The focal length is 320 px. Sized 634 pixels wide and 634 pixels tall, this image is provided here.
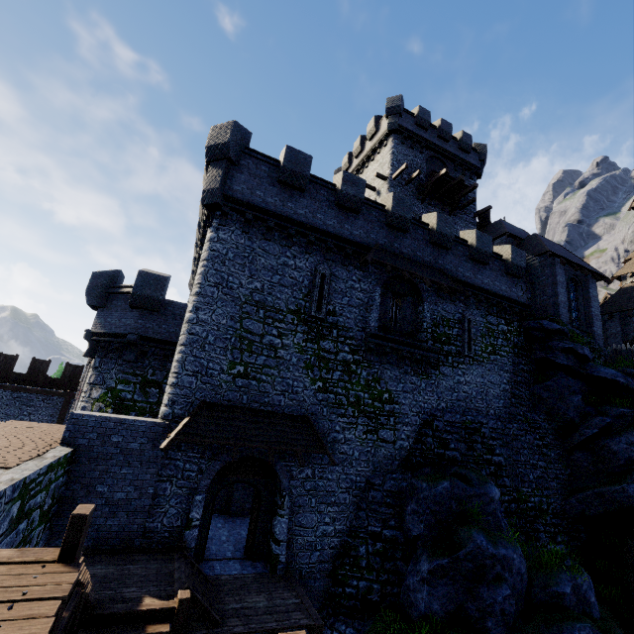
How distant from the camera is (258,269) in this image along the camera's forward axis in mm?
13844

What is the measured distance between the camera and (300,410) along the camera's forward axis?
43.6 ft

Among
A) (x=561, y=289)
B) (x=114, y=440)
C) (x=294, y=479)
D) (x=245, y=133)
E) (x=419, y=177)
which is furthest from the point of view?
(x=419, y=177)

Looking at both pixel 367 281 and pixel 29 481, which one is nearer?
pixel 29 481

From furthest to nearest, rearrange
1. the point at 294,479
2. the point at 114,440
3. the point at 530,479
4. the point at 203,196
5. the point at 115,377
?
the point at 530,479 → the point at 115,377 → the point at 203,196 → the point at 294,479 → the point at 114,440

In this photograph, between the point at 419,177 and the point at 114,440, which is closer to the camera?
the point at 114,440

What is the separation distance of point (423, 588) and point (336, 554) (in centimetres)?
343

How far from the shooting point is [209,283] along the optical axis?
12883 mm

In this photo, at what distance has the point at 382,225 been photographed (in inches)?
658

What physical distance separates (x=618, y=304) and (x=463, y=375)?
22071mm

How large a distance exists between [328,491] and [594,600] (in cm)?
1096

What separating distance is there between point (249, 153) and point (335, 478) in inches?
580

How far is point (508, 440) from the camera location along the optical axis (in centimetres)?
1712

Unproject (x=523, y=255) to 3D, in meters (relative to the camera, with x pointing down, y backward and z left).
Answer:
(-3.95, -20.23, -13.18)

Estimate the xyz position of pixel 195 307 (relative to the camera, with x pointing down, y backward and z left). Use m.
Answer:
(-0.37, -12.59, 4.82)

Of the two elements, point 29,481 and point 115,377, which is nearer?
point 29,481

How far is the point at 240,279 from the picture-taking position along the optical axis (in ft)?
44.1

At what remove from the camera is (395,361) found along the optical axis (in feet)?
51.6

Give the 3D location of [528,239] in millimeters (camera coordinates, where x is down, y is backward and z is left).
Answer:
(-6301, -25688, -17138)

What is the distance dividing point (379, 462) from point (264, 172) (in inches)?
557

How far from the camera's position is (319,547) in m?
12.5

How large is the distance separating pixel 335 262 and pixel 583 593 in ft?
53.7

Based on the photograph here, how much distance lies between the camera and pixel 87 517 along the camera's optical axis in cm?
367
